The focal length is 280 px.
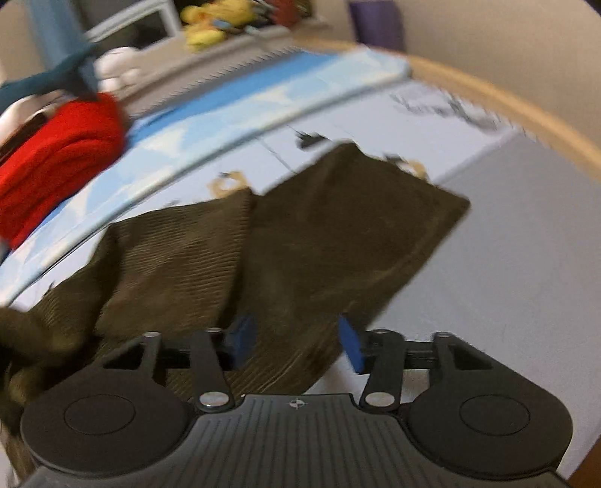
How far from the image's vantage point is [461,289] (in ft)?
0.891

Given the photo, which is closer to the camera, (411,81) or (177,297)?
(177,297)

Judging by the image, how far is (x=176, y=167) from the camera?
1.942ft

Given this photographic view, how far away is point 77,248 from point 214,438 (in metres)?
0.738

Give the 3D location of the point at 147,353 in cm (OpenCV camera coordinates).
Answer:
(-4.8, 3.1, 7.5)

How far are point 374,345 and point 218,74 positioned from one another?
4.552ft

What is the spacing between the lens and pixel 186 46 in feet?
3.265

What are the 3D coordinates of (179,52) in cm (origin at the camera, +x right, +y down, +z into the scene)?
(-58.8, -97.0, 100.1)

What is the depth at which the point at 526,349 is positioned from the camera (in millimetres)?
206

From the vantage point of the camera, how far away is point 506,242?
0.953 ft

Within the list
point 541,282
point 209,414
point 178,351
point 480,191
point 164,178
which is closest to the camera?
point 209,414

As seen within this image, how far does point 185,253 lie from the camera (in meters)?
0.329

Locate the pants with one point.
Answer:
[300,240]

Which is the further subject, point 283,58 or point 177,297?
point 283,58

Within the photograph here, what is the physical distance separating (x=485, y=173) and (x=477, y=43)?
90.3cm

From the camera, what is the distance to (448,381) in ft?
0.199

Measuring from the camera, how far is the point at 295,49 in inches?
43.02

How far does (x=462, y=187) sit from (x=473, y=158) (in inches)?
3.88
